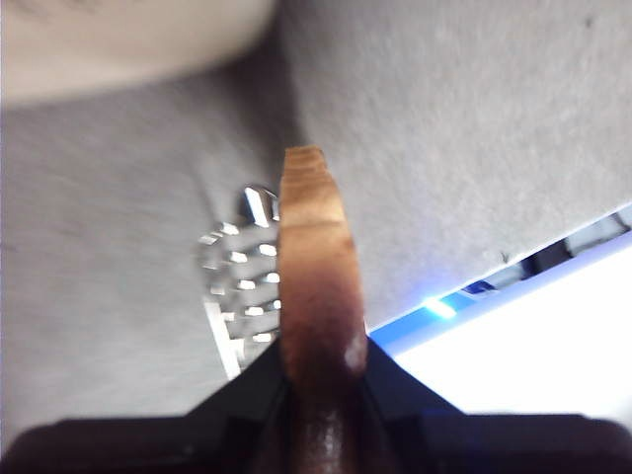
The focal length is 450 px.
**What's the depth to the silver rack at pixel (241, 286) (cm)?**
29.0

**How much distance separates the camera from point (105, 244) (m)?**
0.272

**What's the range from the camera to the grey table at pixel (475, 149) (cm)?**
29.7

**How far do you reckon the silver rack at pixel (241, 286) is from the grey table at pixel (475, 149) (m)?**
0.178

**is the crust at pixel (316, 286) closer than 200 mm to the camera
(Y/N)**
Y

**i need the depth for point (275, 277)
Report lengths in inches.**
11.5

